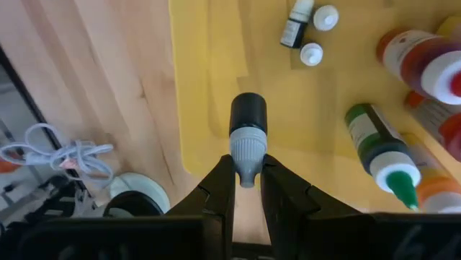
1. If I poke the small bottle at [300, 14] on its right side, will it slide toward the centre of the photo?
yes
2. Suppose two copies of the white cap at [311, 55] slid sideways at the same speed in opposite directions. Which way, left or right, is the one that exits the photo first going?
right
